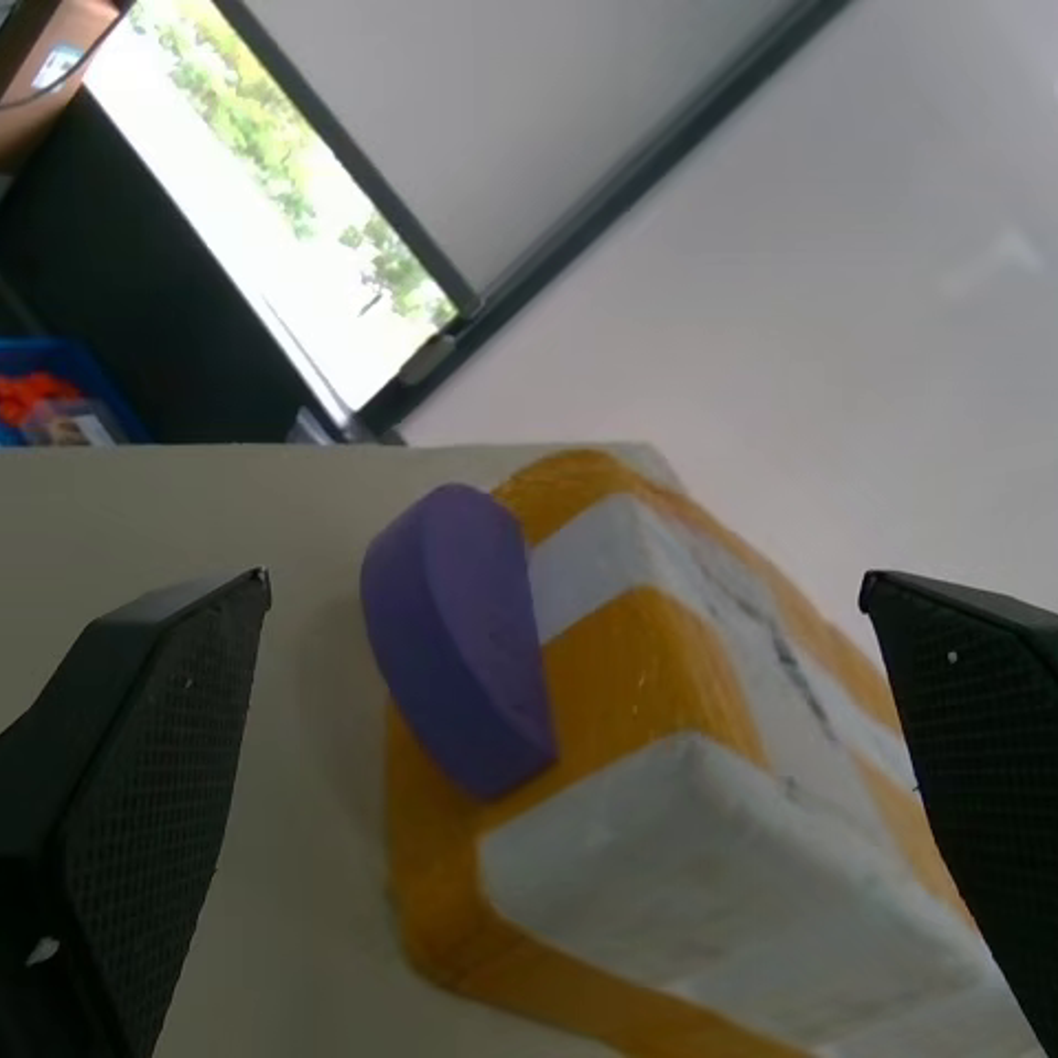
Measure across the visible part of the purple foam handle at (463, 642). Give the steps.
Real size ≈ 4.4 cm
Endpoints: (375, 656), (536, 632)
Apparent size = √((536 − 375)² + (656 − 632)²) = 163 px
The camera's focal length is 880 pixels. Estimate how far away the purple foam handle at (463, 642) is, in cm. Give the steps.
Distance from the camera = focal length × real size / apparent size = 880 × 4.4 / 163 = 23.8 cm
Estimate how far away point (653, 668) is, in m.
0.207
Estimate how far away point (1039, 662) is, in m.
0.073
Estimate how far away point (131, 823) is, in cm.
6.6
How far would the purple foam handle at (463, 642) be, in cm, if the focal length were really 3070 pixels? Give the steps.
Distance from the camera = focal length × real size / apparent size = 3070 × 4.4 / 163 = 82.9 cm
